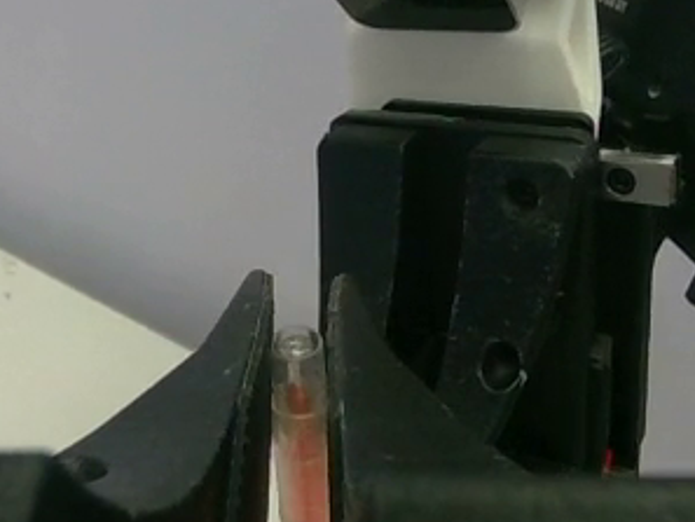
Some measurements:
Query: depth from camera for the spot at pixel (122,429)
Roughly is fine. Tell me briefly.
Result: 4 inches from the camera.
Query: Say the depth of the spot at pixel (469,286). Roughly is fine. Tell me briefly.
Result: I'd say 7 inches.
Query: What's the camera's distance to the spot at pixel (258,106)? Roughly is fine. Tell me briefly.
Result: The spot at pixel (258,106) sits about 30 inches away.
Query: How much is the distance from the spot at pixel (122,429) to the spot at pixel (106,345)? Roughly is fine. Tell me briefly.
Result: Roughly 28 inches.
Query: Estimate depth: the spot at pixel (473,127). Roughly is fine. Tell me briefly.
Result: Approximately 7 inches.
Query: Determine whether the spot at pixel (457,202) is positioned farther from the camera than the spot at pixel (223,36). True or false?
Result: false
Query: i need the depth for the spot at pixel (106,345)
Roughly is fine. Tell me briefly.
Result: The depth is 30 inches.
